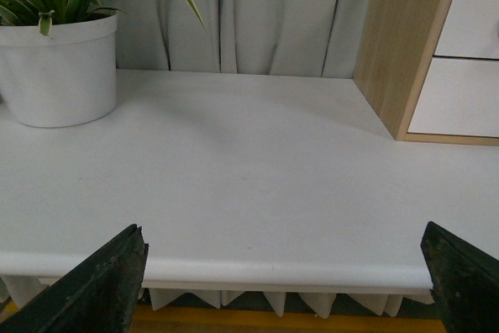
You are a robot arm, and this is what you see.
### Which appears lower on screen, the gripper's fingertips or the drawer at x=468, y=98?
the gripper's fingertips

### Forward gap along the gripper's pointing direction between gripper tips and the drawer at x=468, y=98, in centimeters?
32.7

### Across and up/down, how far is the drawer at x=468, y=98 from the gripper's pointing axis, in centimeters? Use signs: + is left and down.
(-26.8, 6.2)

